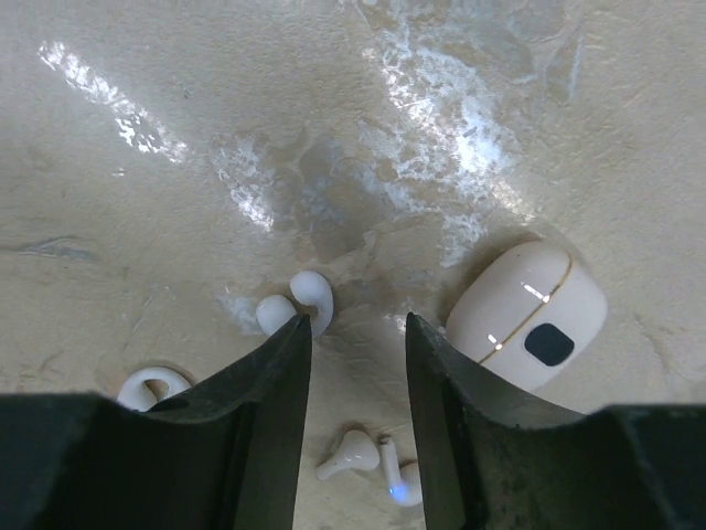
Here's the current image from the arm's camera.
The beige rounded case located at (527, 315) on the left side of the tool? True or false? False
Please tell me the depth of the beige rounded case as seen from the camera. 142 millimeters
